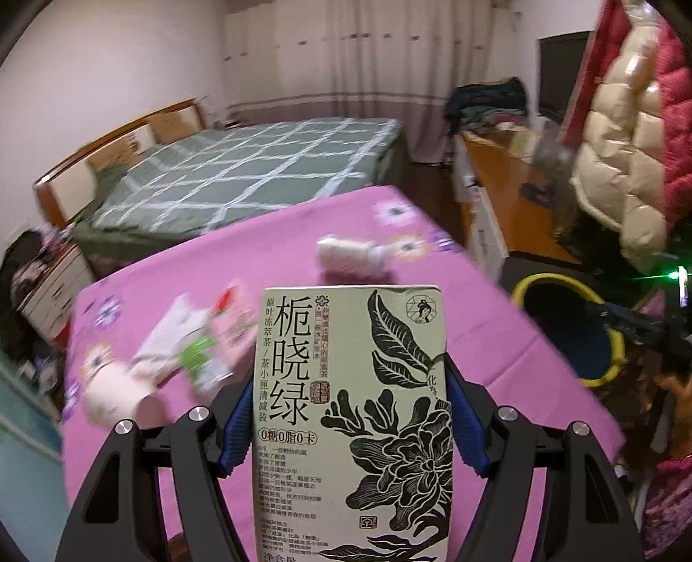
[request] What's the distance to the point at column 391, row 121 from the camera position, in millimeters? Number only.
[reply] 1904
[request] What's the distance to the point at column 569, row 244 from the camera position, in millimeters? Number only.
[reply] 649
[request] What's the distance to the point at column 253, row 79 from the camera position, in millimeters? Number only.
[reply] 2505
